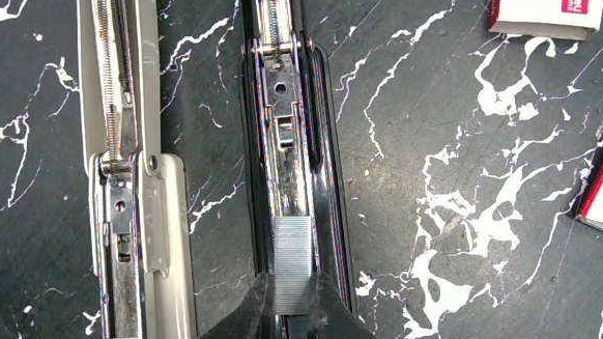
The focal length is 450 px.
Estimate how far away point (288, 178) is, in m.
0.156
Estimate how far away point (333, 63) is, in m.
0.186
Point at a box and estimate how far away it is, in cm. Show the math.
Pixel: (542, 5)
Opposite edges: (492, 8), (602, 8)
Apparent size = 602 - 492 = 110 px
True size ≈ 4.0 cm
Distance from the camera = focal length * true size / apparent size = 450 * 4.0 / 110 = 16.4 cm
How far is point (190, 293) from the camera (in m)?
0.190
